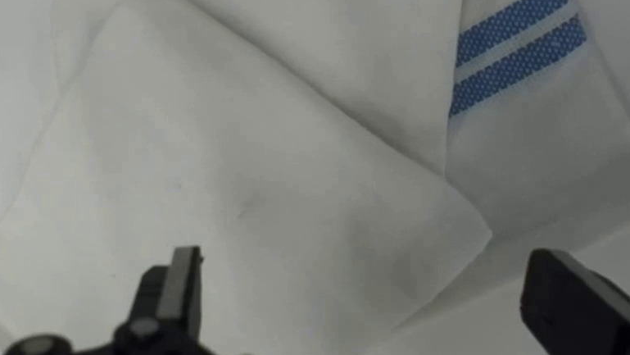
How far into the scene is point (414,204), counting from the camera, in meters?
0.213m.
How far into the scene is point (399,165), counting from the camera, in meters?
0.212m.
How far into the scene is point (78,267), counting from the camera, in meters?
0.224m.
